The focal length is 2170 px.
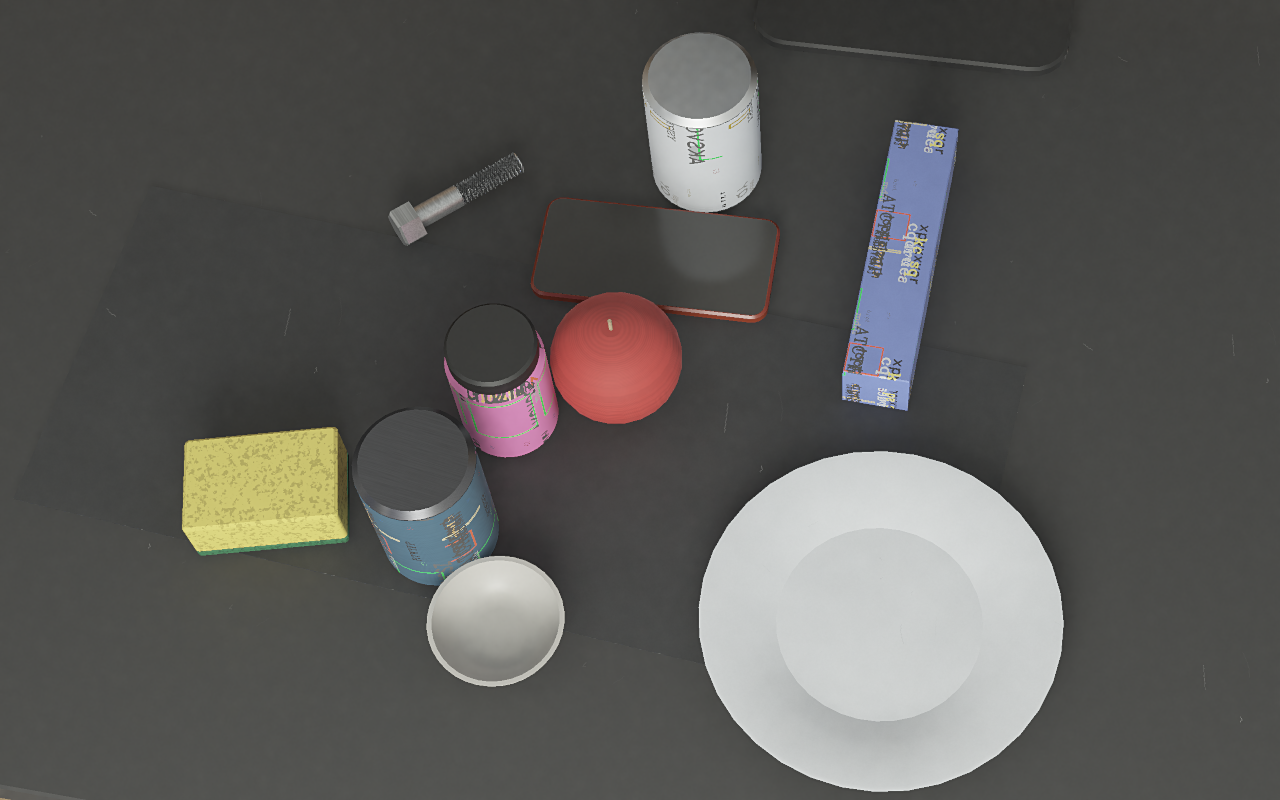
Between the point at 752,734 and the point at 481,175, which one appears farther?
the point at 481,175

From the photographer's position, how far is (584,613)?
1343mm

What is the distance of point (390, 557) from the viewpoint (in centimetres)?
134.5

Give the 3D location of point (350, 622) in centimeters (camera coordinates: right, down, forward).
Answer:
(-18.0, 13.8, 135.3)

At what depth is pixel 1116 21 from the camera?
4.965ft

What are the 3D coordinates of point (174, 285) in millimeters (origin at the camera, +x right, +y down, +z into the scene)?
(-315, -78, 1472)

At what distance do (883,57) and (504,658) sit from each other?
0.501 m

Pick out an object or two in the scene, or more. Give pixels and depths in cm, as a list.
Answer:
- phone [657,258]: 144.4 cm
- bowl [495,621]: 134.1 cm

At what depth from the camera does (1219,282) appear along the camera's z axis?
1.415 meters

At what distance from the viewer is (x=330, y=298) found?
4.786 feet

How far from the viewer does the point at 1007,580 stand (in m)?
1.321

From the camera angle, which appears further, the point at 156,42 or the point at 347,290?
the point at 156,42

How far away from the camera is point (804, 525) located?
1349mm

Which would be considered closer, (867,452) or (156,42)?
(867,452)

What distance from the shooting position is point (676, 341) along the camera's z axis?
1.364 meters

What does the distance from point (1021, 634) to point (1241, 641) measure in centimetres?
13.2

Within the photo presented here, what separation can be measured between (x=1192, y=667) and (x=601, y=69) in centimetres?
57.7

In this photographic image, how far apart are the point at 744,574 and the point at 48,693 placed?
43.7 cm
